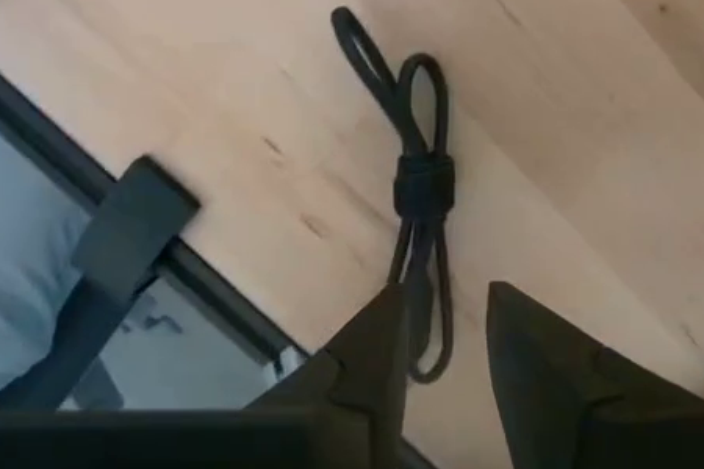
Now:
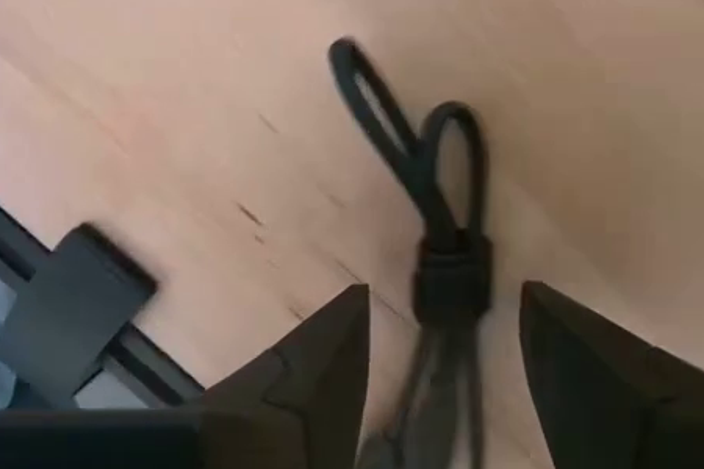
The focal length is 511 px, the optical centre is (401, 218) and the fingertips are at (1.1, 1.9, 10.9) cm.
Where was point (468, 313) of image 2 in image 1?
[437, 210]
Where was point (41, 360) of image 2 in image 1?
[108, 269]
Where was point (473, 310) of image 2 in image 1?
[440, 208]
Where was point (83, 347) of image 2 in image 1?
[141, 257]
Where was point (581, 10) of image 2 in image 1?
out of view
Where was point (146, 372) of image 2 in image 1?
[191, 278]
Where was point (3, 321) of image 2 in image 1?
[76, 239]
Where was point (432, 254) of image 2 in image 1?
[408, 163]
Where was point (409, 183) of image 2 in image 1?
[391, 116]
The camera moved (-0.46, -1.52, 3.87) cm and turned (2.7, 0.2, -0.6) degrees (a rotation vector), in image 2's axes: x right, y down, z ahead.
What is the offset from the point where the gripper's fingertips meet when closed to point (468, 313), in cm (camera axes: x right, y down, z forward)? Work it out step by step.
In image 1: (437, 210)
Lens distortion: small
With the camera's turn undone = (437, 210) rotated by (-2.7, -0.2, 0.6) degrees = (435, 234)
Disparity in y = 234 - 313 = -79 px
Pixels from centre = 234 - 218 = 16 px
Depth = (focal length * move down - pixels from centre * move ahead) / disparity = (511 * (-1.52) - 16 * 3.87) / (-79) = (-776.72 - 61.92) / (-79) = -838.64 / (-79) = 10.6 cm
Right of the camera = (x - centre x) * depth / focal length = (468 - 401) * 10.6 / 511 = 1.4 cm
Down from the camera = (y - centre y) * depth / focal length = (313 - 218) * 10.6 / 511 = 2.0 cm
From the fingertips = (right, down, depth) - fingertips = (1.4, 2.0, 10.6) - (1.1, 1.9, 10.9) = (0.3, 0.1, -0.3) cm
Would closing now pinch that exact spot? yes
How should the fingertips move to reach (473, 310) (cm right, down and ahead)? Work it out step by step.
In image 1: (440, 208)
Lens distortion: small
With the camera's turn undone = (440, 208) rotated by (-2.7, -0.2, 0.6) degrees = (438, 232)
Disparity in y = 232 - 310 = -78 px
Pixels from centre = 232 - 218 = 14 px
Depth = (focal length * move down - pixels from centre * move ahead) / disparity = (511 * (-1.52) - 14 * 3.87) / (-78) = (-776.72 - 54.18) / (-78) = -830.9 / (-78) = 10.7 cm
Right of the camera = (x - centre x) * depth / focal length = (473 - 401) * 10.7 / 511 = 1.5 cm
Down from the camera = (y - centre y) * depth / focal length = (310 - 218) * 10.7 / 511 = 1.9 cm
From the fingertips = (right, down, depth) - fingertips = (1.5, 1.9, 10.7) - (1.1, 1.9, 10.9) = (0.4, 0.0, -0.2) cm
Would closing now pinch that exact spot? yes
